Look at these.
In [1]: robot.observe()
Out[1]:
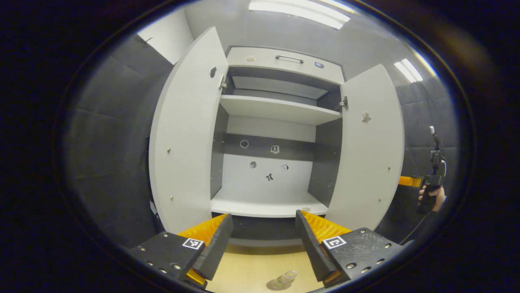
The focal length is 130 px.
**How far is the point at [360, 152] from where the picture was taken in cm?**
In camera coordinates, the point at [360, 152] has a depth of 32.4 cm.

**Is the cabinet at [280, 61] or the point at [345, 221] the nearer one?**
When the cabinet at [280, 61] and the point at [345, 221] are compared by distance to the camera, the closer is the point at [345, 221].

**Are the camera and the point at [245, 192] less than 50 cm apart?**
No.

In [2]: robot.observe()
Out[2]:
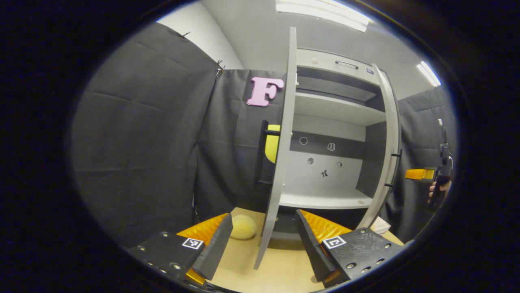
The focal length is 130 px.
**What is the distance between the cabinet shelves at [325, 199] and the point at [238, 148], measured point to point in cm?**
The distance separating the cabinet shelves at [325, 199] and the point at [238, 148] is roughly 73.9 cm.

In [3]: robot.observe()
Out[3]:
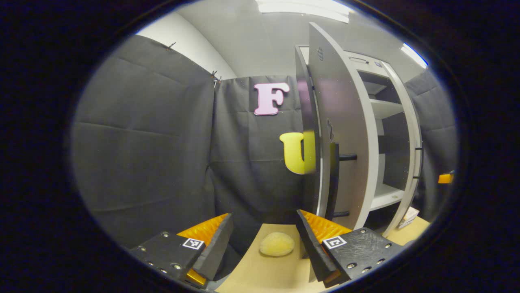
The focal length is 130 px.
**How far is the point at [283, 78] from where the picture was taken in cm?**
The z-distance from the camera to the point at [283, 78] is 96.4 cm.

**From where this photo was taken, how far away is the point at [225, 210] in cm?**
The estimated depth of the point at [225, 210] from the camera is 88.9 cm.

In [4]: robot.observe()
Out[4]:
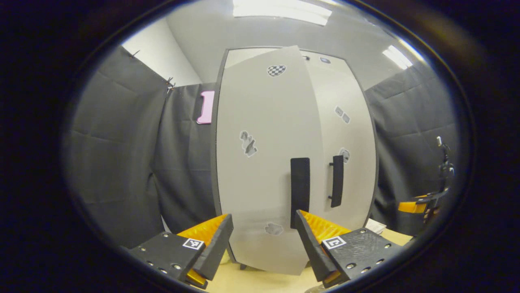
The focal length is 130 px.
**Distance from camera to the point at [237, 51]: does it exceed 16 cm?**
Yes.

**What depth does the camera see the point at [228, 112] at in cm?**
From where the picture was taken, the point at [228, 112] is about 31.8 cm away.

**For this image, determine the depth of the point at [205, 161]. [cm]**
The point at [205, 161] lies at roughly 83.1 cm from the camera.

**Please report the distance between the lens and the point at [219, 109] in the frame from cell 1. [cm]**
The picture puts the point at [219, 109] in the frame from cell 1 at a depth of 49.6 cm.

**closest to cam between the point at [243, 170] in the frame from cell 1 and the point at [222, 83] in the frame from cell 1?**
Weighing the point at [243, 170] in the frame from cell 1 against the point at [222, 83] in the frame from cell 1 for camera distance, the nearer is the point at [222, 83] in the frame from cell 1.

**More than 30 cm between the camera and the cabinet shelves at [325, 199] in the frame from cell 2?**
Yes.

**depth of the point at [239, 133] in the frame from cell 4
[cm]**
The point at [239, 133] in the frame from cell 4 appears at a camera distance of 29.5 cm.

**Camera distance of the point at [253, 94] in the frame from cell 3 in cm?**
From where the picture was taken, the point at [253, 94] in the frame from cell 3 is about 97.5 cm away.

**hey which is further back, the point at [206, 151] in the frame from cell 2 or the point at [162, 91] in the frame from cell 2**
Between the point at [206, 151] in the frame from cell 2 and the point at [162, 91] in the frame from cell 2, the greater distance from the camera belongs to the point at [206, 151] in the frame from cell 2.

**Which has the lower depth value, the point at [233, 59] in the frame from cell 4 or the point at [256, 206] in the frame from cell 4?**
Between the point at [233, 59] in the frame from cell 4 and the point at [256, 206] in the frame from cell 4, the one more in the foreground is the point at [256, 206] in the frame from cell 4.

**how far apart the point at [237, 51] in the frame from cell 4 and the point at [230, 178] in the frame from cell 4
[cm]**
The actual distance between the point at [237, 51] in the frame from cell 4 and the point at [230, 178] in the frame from cell 4 is close to 51.0 cm.

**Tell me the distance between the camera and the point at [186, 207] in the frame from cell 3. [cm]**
The range from the camera to the point at [186, 207] in the frame from cell 3 is 63.0 cm.

